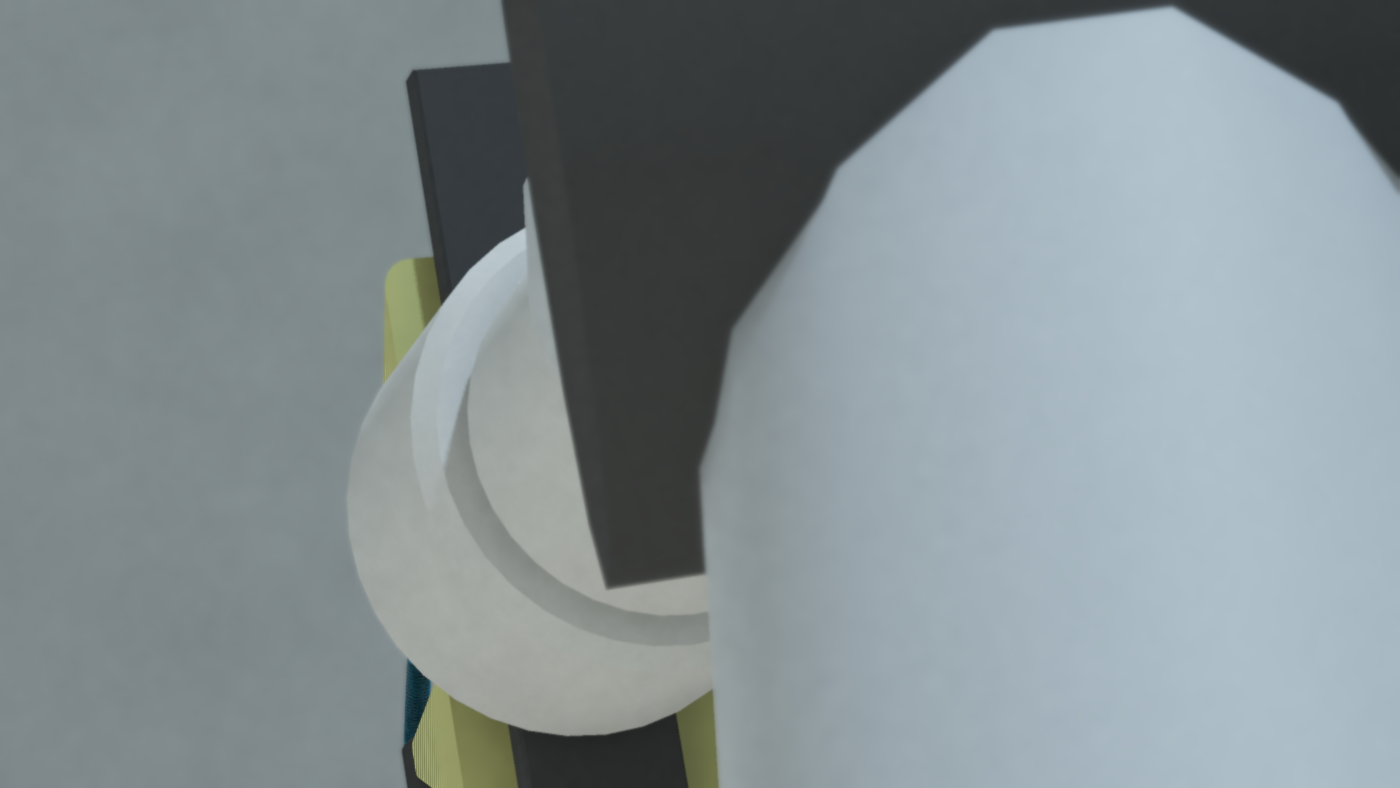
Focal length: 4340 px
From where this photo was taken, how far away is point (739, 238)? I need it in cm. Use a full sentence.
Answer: The distance between the lens and point (739, 238) is 36 cm.
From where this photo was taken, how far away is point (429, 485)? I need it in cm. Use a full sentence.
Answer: The distance between the lens and point (429, 485) is 53 cm.
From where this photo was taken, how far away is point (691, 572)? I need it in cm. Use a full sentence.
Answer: The distance between the lens and point (691, 572) is 40 cm.
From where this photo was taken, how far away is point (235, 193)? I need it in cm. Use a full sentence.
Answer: The distance between the lens and point (235, 193) is 175 cm.
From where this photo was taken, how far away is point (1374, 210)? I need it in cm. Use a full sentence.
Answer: The distance between the lens and point (1374, 210) is 36 cm.
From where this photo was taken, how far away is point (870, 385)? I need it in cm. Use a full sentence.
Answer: The distance between the lens and point (870, 385) is 34 cm.
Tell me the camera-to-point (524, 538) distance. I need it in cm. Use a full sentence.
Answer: Relative to the camera, point (524, 538) sits at a depth of 52 cm.
